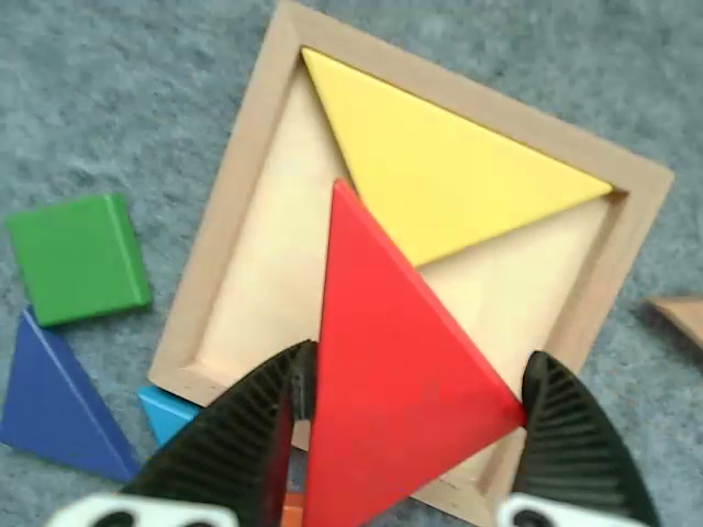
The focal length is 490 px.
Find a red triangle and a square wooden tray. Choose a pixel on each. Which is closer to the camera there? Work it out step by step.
Red triangle: pixel (411, 400), depth ≈ 11.1 cm
Square wooden tray: pixel (535, 288), depth ≈ 15.3 cm
Comparison: 11.1 < 15.3
Closer to the camera: red triangle
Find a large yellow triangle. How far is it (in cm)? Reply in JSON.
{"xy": [445, 183], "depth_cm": 14.2}
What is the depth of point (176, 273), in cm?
16.0
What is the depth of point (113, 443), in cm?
16.0
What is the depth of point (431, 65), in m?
0.138
